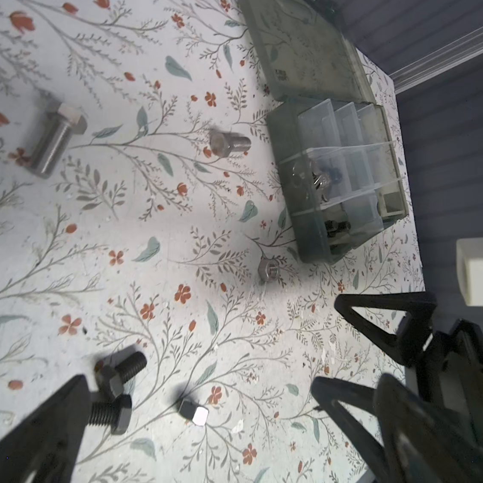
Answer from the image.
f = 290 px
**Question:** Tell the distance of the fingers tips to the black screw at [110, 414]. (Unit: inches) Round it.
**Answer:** approx. 6 inches

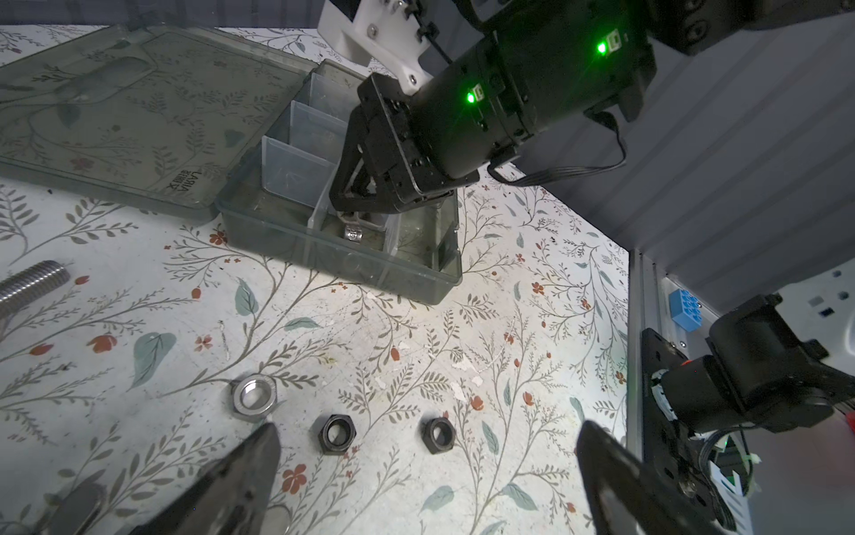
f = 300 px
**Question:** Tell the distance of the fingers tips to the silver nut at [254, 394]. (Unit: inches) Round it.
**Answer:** approx. 6 inches

